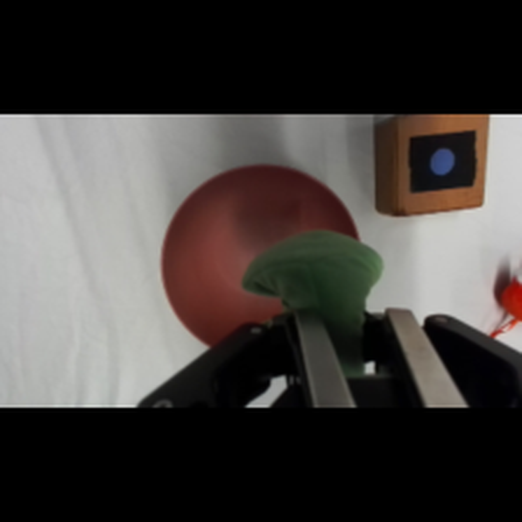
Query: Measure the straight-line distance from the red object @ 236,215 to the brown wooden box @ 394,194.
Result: About 15.2cm.
